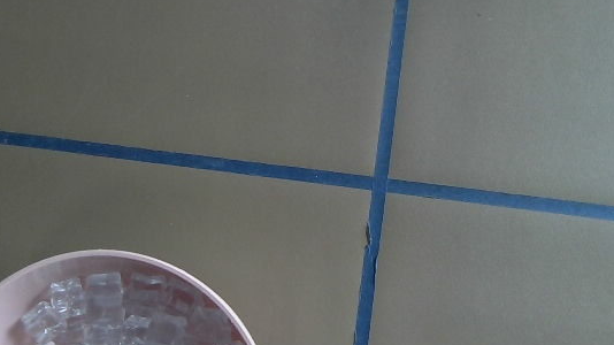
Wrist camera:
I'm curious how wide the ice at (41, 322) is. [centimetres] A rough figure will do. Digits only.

2

